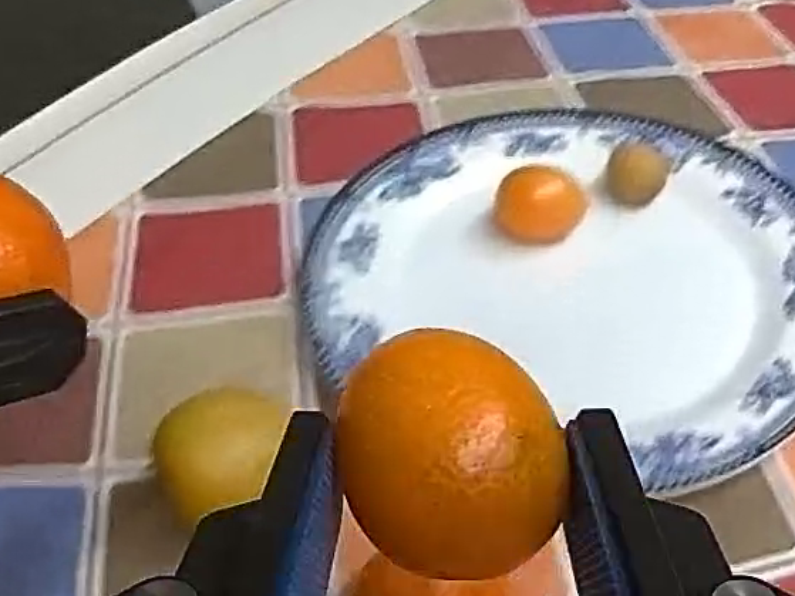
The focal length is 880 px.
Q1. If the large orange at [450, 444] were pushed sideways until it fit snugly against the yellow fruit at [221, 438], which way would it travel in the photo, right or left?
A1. left

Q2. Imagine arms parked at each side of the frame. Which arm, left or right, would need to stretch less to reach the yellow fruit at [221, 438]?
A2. left

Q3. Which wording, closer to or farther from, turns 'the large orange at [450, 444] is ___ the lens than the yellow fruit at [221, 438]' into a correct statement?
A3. closer to

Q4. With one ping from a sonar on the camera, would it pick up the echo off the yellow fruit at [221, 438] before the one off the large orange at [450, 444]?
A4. no

